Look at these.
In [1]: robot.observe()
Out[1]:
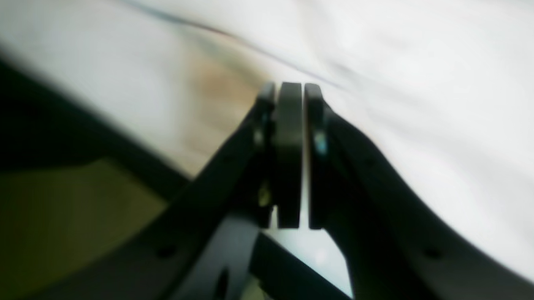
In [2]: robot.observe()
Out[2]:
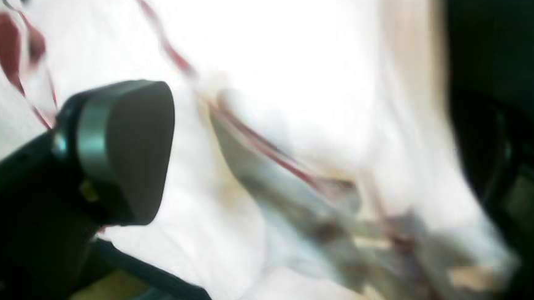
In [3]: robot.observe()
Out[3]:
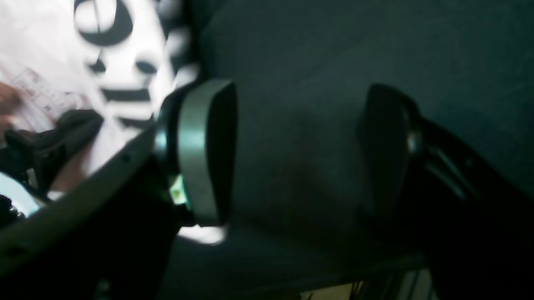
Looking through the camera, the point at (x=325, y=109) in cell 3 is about 0.217 m away.
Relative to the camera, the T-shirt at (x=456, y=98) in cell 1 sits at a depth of 0.182 m.
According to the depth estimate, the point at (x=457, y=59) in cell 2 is 0.084 m from the camera.
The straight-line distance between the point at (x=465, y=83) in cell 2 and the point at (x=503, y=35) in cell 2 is 0.018 m.
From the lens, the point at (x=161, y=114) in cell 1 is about 0.272 m away.
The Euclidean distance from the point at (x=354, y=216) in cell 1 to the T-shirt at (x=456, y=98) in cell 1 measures 0.144 m.
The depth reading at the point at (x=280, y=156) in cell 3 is 0.250 m.
